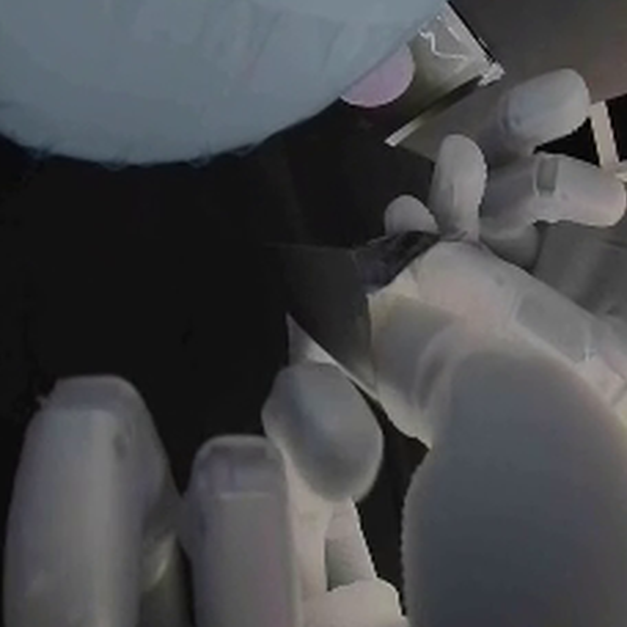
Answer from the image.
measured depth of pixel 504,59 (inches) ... 15
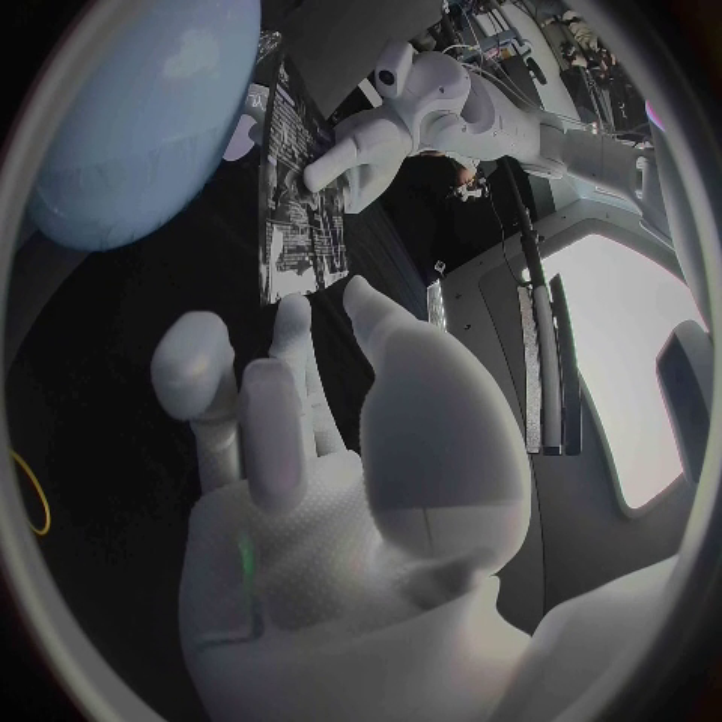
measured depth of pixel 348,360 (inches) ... 43
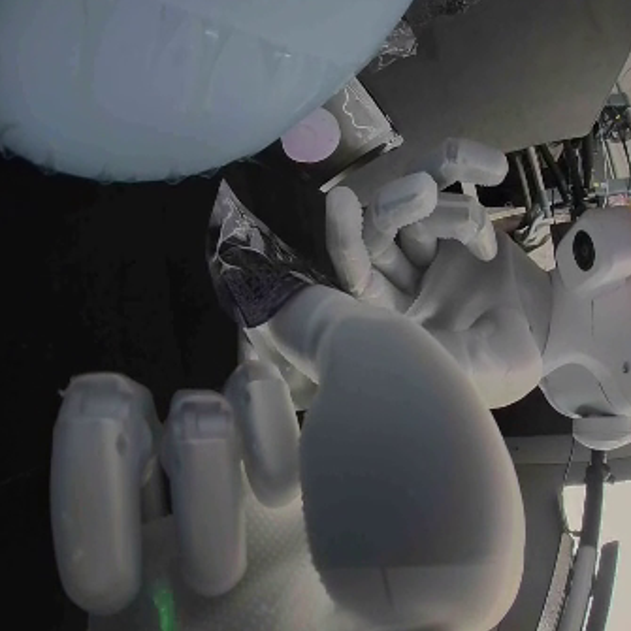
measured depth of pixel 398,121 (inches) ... 14
